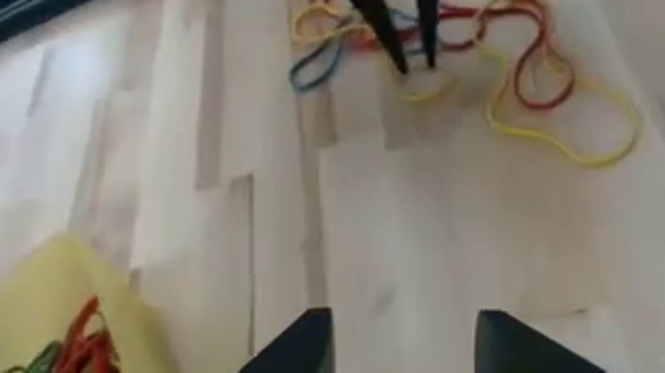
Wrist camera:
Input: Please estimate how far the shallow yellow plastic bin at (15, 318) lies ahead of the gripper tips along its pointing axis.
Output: 23.4 cm.
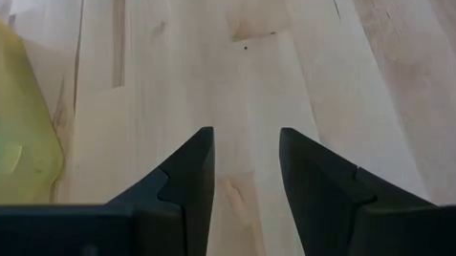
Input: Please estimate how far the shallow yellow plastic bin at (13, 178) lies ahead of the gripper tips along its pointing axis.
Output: 5.7 cm.
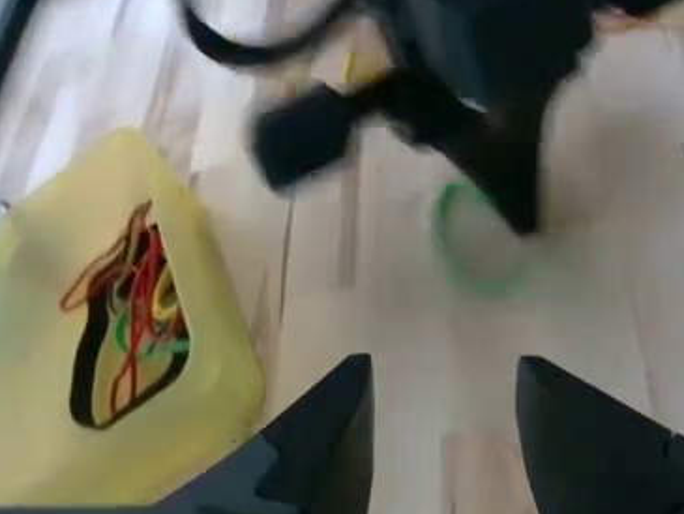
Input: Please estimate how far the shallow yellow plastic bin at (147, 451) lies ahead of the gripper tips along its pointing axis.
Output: 13.4 cm.
